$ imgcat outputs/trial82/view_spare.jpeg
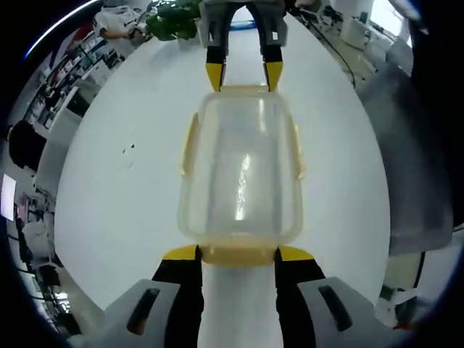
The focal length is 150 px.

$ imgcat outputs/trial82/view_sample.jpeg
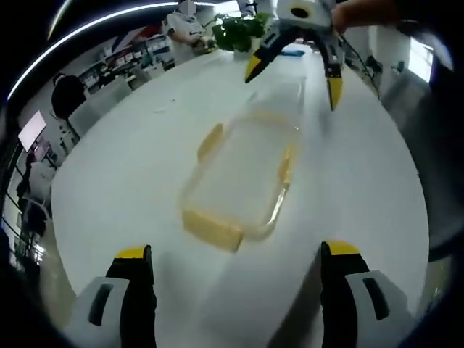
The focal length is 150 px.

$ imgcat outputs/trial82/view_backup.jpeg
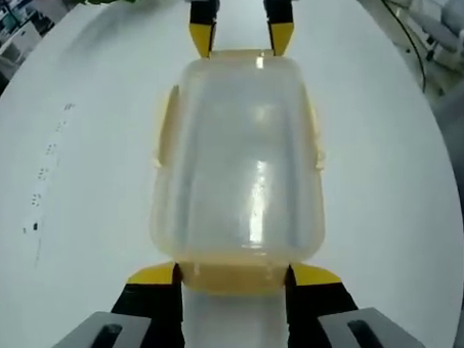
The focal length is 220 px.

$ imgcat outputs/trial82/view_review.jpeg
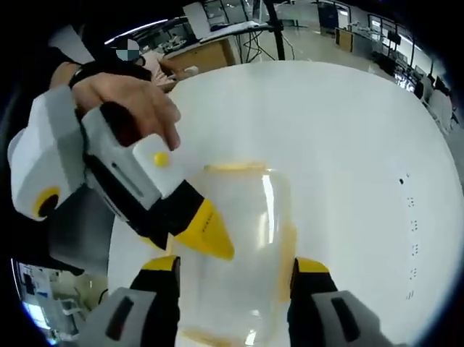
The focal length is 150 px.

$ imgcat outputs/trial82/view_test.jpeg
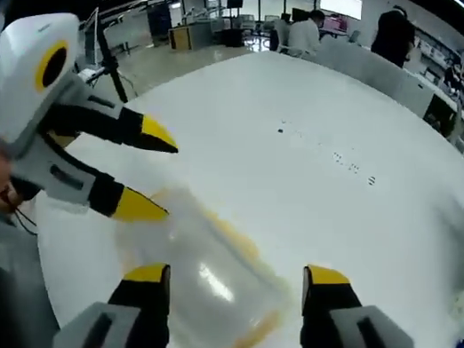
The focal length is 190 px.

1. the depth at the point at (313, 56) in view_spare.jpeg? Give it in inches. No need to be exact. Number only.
14
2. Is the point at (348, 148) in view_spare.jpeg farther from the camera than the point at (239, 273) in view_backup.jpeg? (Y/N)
Y.
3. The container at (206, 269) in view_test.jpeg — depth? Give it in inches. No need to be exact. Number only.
8
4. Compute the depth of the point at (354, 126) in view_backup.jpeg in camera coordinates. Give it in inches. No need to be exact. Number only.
9
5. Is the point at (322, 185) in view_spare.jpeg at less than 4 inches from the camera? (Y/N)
N.
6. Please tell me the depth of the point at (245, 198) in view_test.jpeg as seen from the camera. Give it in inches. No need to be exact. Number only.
11
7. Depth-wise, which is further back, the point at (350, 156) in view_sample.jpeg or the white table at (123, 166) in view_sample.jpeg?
white table at (123, 166) in view_sample.jpeg
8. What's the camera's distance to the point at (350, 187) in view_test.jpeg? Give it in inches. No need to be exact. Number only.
11
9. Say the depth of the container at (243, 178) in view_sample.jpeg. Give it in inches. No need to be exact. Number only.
7
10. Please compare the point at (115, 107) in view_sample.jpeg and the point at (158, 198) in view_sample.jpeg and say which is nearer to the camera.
point at (158, 198) in view_sample.jpeg
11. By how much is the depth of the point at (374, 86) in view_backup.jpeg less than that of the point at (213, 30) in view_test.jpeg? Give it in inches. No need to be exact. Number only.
140
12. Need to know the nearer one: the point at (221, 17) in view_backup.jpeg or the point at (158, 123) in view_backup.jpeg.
point at (158, 123) in view_backup.jpeg
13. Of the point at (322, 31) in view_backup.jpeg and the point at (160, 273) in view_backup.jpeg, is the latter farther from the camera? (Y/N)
N.
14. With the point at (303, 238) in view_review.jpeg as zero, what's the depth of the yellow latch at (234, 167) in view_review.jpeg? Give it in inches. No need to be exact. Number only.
3
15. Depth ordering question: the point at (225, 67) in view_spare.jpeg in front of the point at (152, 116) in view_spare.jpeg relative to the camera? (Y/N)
Y.
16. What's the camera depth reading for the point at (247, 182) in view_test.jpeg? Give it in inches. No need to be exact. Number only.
12
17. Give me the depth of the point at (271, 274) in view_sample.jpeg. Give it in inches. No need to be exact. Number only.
4
